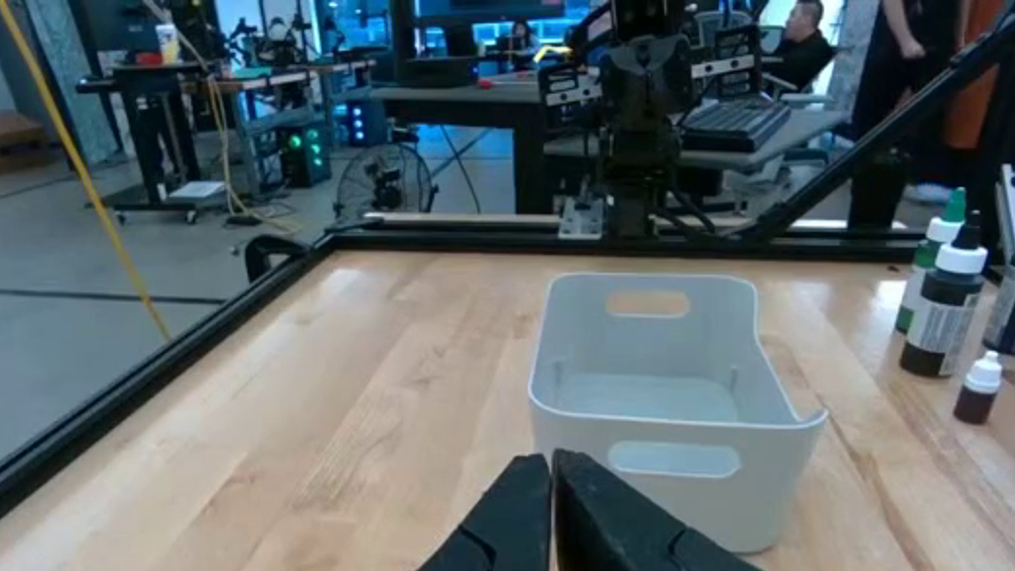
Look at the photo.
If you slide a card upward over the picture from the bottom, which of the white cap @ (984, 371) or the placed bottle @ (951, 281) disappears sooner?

the white cap

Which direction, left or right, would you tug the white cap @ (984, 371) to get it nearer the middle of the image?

left

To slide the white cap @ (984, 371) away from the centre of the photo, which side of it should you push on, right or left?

left

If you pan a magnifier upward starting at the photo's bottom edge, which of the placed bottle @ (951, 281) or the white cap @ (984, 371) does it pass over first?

the white cap

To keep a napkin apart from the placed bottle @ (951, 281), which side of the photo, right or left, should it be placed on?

left

